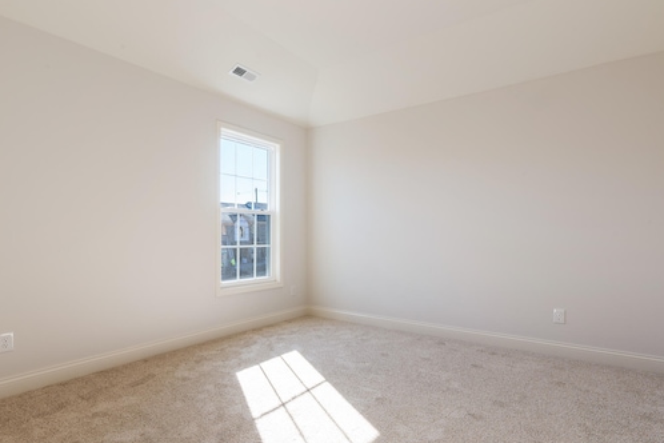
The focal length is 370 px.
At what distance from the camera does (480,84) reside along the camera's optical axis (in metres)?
3.55

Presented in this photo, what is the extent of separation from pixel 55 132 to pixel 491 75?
3545 millimetres

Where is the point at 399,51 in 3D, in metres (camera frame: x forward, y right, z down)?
(3.45, 0.60, -1.54)

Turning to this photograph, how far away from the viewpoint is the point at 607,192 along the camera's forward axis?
3.08 m

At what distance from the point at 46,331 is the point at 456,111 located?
3.90 metres

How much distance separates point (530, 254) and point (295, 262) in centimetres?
251

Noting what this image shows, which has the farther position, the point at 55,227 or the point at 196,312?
the point at 196,312

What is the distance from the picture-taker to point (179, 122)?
10.8 feet

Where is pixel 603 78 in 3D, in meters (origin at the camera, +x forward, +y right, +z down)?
(3.11, 2.16, -1.14)

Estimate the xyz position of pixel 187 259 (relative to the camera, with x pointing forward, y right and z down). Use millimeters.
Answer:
(3336, -1330, 350)

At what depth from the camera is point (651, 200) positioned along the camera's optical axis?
293 cm

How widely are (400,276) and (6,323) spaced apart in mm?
3336

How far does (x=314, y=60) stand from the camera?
12.0 ft

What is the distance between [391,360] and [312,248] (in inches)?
77.9

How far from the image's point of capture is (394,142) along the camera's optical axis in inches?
163

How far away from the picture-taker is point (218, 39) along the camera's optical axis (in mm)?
3026

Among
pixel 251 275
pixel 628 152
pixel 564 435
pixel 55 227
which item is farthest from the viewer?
pixel 251 275

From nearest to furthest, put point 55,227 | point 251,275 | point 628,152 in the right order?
point 55,227 < point 628,152 < point 251,275

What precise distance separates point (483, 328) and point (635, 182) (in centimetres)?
170

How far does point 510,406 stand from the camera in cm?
226

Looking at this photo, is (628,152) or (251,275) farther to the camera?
(251,275)

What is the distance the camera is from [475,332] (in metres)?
3.59

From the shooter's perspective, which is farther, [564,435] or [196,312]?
[196,312]
